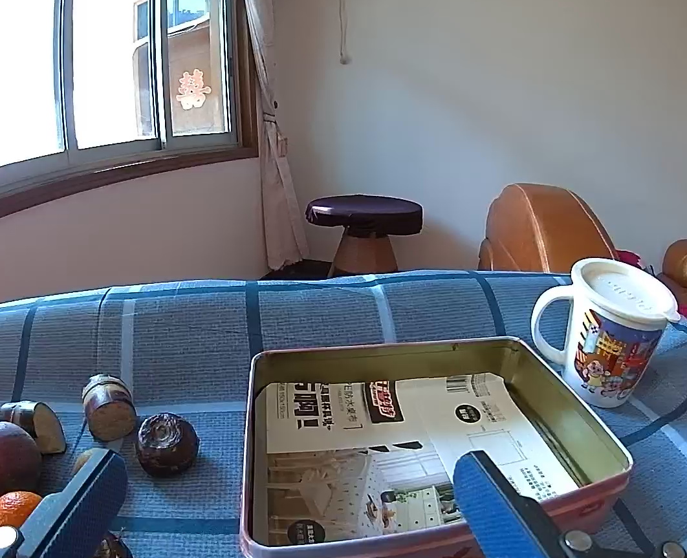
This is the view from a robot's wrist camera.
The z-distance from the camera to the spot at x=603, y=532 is 0.159 metres.
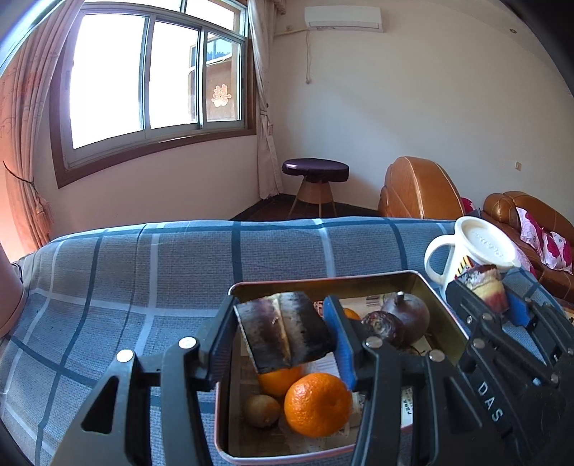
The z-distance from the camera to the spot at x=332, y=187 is 2.319 metres.
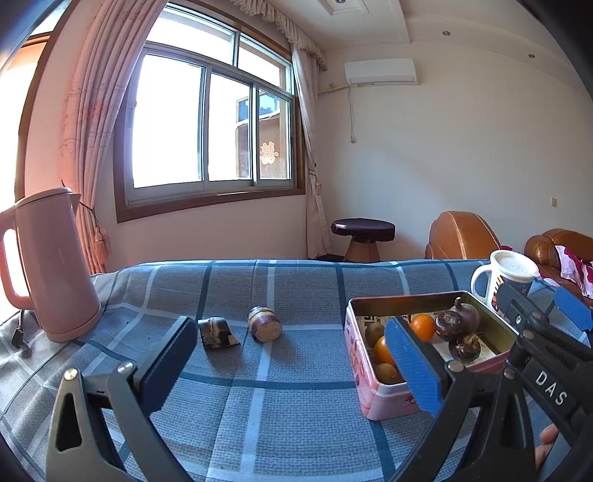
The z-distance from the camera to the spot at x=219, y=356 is 0.237 metres.
